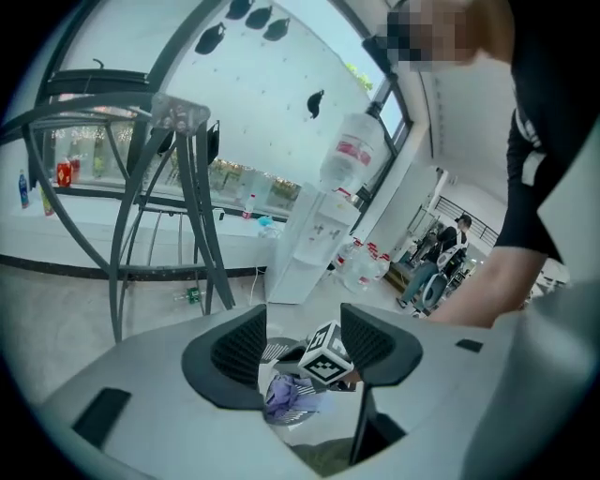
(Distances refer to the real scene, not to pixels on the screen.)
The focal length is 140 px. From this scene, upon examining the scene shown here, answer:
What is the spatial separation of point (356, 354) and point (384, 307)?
194.5 centimetres

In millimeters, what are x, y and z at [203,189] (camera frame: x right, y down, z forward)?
(-187, -90, 226)

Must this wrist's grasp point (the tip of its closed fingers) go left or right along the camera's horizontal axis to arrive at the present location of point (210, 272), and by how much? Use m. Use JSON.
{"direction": "left", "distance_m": 0.260}

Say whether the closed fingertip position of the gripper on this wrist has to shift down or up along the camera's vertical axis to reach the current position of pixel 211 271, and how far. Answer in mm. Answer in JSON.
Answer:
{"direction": "down", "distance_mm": 37}

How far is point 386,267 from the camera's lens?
1684 mm

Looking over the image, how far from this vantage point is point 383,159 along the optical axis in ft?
5.773

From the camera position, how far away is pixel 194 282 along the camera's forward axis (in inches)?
31.54

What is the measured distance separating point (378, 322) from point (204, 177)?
307 mm

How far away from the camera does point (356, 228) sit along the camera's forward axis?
2240 millimetres

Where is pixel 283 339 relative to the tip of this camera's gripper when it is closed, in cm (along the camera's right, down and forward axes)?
(-8.9, 36.0, 38.9)

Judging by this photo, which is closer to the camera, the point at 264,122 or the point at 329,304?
the point at 264,122

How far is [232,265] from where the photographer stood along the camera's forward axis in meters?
0.958

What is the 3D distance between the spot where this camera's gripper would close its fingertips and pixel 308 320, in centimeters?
104.1

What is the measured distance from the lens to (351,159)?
2.105ft

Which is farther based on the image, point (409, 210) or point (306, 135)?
point (409, 210)

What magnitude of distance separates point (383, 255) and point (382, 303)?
636 millimetres

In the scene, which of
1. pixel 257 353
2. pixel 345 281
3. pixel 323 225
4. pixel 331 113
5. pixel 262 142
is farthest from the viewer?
pixel 345 281

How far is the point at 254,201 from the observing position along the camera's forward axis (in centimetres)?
100.0

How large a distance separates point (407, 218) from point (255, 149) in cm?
202.2

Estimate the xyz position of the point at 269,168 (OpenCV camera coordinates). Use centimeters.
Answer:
(-27.5, -56.4, 106.1)

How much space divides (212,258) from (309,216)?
1.623 feet

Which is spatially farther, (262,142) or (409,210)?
(409,210)

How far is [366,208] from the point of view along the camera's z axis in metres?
2.145

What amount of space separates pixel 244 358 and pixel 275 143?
120.9 cm

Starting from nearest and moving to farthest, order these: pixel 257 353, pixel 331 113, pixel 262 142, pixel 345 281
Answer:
pixel 257 353 < pixel 262 142 < pixel 331 113 < pixel 345 281

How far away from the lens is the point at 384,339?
0.052 m

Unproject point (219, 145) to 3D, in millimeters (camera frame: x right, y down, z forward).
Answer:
(-553, -610, 759)
